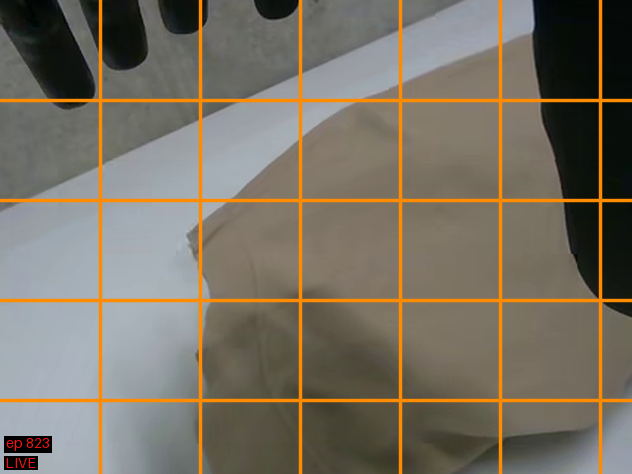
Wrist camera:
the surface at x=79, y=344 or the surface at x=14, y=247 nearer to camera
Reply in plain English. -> The surface at x=79, y=344 is nearer.
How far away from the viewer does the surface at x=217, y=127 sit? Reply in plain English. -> About 683 millimetres from the camera.
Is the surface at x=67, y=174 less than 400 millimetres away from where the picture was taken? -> no
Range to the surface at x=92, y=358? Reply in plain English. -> Around 320 millimetres.
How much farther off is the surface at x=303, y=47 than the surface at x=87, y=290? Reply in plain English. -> About 381 millimetres.
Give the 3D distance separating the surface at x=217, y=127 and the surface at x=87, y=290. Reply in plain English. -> I get 335 millimetres.
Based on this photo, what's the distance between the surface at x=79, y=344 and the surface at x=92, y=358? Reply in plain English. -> approx 23 millimetres
